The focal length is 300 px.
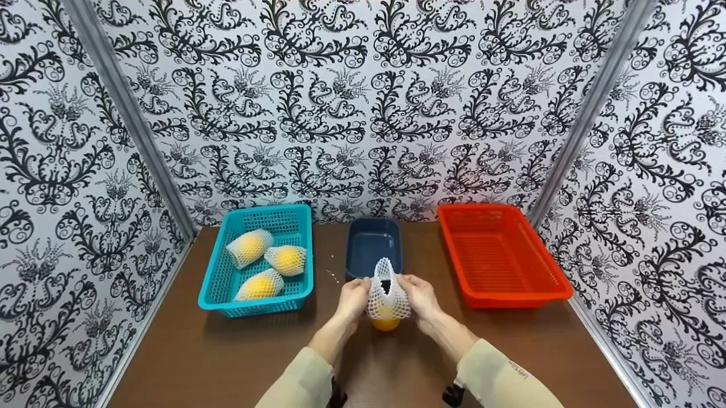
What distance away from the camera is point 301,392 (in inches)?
18.44

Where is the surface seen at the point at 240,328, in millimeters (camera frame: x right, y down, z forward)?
(-306, 322, 749)

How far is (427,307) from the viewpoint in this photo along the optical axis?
1.976 ft

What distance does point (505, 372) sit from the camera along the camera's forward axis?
495 mm

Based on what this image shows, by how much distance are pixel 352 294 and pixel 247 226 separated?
0.496m

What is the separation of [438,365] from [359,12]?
78.1 cm

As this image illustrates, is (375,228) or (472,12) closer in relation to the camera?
(472,12)

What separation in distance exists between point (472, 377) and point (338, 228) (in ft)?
1.962

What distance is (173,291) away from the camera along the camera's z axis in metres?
0.814

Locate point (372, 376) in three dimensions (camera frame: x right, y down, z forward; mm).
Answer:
(26, 391, 663)

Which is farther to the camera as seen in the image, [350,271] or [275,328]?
[350,271]

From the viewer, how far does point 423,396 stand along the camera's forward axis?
611 mm

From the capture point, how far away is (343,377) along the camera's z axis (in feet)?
2.185

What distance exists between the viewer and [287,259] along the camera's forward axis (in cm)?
81.1

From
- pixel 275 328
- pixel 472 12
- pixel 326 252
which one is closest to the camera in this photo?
pixel 472 12

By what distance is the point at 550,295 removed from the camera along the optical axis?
0.704m

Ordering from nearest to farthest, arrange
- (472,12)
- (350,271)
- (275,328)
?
(472,12) → (275,328) → (350,271)

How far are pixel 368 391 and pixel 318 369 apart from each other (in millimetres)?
210

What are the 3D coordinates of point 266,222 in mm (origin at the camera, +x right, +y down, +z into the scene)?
(-304, 67, 952)

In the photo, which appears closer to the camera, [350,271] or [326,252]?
[350,271]

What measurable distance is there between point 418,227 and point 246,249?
537 millimetres

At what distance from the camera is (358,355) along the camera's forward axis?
27.71 inches

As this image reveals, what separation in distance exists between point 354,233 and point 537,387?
23.41 inches
